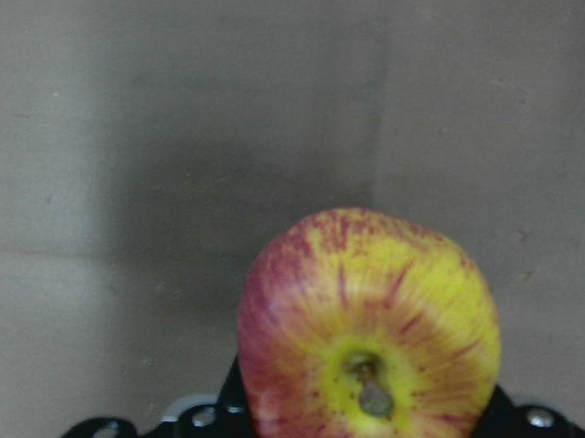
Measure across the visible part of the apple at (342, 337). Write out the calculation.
True span ≈ 5.9 cm
Endpoints: (239, 337), (498, 337)
Apparent span = 498 - 239 = 259 px
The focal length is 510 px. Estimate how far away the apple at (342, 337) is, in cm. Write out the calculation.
Depth = focal length * true span / apparent span = 510 * 5.9 / 259 = 11.6 cm
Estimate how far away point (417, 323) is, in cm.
10.8
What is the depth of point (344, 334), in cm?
11.0
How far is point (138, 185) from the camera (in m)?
0.163
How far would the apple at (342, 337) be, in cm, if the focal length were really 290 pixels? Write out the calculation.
Depth = focal length * true span / apparent span = 290 * 5.9 / 259 = 6.6 cm
